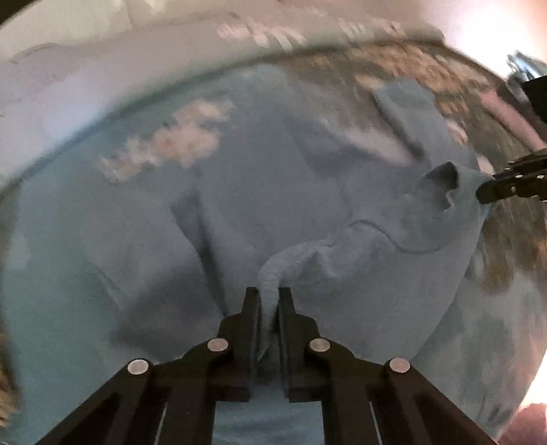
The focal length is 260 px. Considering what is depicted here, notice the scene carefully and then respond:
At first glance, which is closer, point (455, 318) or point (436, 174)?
point (455, 318)

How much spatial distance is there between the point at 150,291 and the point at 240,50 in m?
0.509

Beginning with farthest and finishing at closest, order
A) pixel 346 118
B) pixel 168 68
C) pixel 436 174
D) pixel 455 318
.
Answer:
pixel 168 68
pixel 346 118
pixel 436 174
pixel 455 318

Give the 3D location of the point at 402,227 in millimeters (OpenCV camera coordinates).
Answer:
(101, 4, 186)

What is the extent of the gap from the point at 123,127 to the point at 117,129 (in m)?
0.014

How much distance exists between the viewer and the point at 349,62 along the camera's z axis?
19.48 inches

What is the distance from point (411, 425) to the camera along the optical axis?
42 millimetres

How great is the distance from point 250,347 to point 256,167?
231mm

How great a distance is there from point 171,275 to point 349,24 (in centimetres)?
77.9

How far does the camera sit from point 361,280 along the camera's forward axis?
0.167 m

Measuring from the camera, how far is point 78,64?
2.078 ft

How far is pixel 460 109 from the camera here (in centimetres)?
37.6

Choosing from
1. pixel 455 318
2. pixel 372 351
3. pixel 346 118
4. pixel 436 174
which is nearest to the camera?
pixel 372 351

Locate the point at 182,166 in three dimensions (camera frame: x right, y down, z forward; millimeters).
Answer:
(-114, -71, 309)

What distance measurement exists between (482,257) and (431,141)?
16.8cm

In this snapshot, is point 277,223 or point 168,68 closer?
point 277,223

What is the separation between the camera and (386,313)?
15.9 cm

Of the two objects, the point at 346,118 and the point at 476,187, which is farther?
the point at 346,118

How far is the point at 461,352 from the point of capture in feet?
0.508

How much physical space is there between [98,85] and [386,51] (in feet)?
2.444

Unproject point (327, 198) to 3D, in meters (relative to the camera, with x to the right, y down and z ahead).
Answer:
(0.051, -0.023, 0.242)

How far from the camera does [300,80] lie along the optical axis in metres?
0.434

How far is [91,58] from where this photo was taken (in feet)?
2.157
